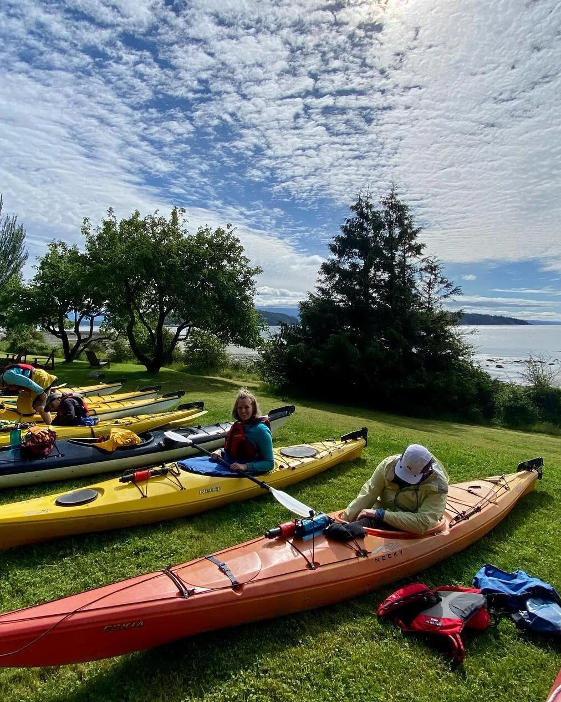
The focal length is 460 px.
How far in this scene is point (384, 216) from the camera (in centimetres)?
1968

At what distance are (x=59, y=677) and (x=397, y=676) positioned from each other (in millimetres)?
2447

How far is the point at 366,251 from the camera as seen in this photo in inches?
774

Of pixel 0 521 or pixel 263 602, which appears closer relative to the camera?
pixel 263 602

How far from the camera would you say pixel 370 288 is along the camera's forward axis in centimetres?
1960

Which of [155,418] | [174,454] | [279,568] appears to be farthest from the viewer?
[155,418]

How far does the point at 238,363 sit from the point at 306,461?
17.2 m

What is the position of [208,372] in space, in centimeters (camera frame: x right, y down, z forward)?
(-353, 99, 2209)

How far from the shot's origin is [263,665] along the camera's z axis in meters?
3.57

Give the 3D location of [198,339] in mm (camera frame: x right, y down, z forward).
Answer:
(-3942, -577, 21596)

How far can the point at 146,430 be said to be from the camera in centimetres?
943

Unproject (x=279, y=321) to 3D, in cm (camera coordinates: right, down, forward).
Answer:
(-12, -145, 2174)

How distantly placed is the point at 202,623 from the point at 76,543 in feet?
7.46

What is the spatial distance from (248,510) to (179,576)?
8.25 feet

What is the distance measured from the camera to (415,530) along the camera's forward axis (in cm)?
473

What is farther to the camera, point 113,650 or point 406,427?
point 406,427

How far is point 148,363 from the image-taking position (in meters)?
19.5

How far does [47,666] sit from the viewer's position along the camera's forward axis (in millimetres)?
3218

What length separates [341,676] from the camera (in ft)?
11.5

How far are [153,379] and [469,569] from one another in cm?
1449

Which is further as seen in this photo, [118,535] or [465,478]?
[465,478]

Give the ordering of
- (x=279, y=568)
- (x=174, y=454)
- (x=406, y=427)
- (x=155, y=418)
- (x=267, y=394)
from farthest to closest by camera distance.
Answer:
(x=267, y=394) → (x=406, y=427) → (x=155, y=418) → (x=174, y=454) → (x=279, y=568)

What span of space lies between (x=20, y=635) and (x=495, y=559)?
4651 mm
